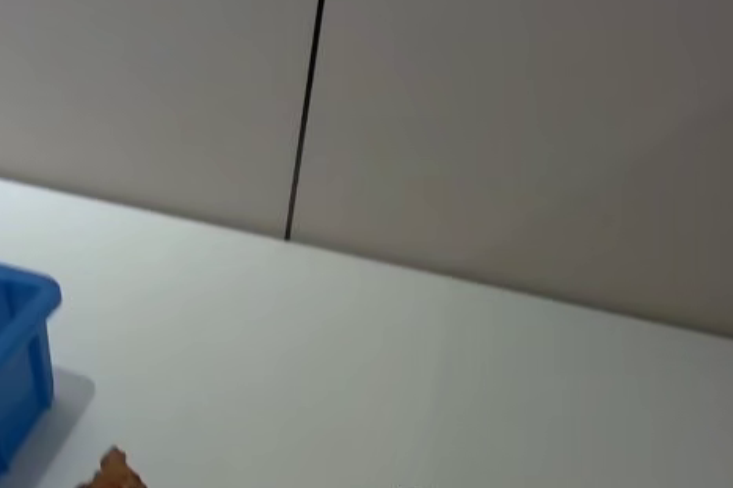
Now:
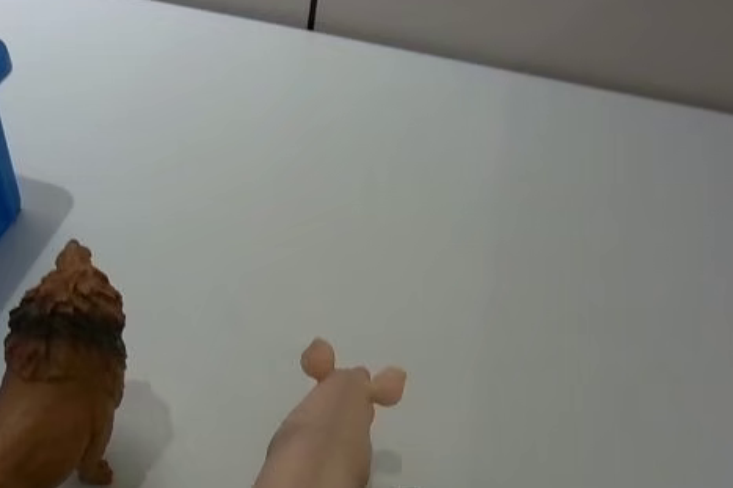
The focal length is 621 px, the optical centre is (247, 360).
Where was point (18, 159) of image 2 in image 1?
[52, 352]
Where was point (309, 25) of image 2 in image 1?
[287, 236]
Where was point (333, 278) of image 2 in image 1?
[305, 457]
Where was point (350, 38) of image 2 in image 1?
[321, 245]
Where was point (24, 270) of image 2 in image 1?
[57, 447]
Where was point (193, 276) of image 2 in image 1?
[193, 455]
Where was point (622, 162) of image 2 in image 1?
[538, 355]
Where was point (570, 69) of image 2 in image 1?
[497, 275]
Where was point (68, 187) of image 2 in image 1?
[91, 376]
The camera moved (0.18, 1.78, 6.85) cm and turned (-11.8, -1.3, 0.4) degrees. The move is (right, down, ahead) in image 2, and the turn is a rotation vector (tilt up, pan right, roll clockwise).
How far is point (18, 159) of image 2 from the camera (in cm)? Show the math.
Same point in image 1: (52, 352)
Lens distortion: small
Corrected for the turn = (52, 352) rotated by (11.8, 1.3, -0.4) degrees = (62, 224)
Disparity in y = 224 - 159 = 65 px
Pixels from centre = 224 - 360 = -136 px
Depth = (focal length × move down - pixels from centre × move ahead) / disparity = (621 × 1.78 - (-136) × 6.85) / 65 = (1105.38 - (-931.6)) / 65 = 2036.98 / 65 = 31.3 cm
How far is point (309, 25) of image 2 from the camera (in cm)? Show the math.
Same point in image 1: (287, 236)
Lens distortion: small
Corrected for the turn = (287, 236) rotated by (11.8, 1.3, -0.4) degrees = (303, 94)
Disparity in y = 94 - 25 = 69 px
Pixels from centre = 94 - 360 = -266 px
Depth = (focal length × move down - pixels from centre × move ahead) / disparity = (621 × 1.78 - (-266) × 6.85) / 69 = (1105.38 - (-1822.1)) / 69 = 2927.48 / 69 = 42.4 cm
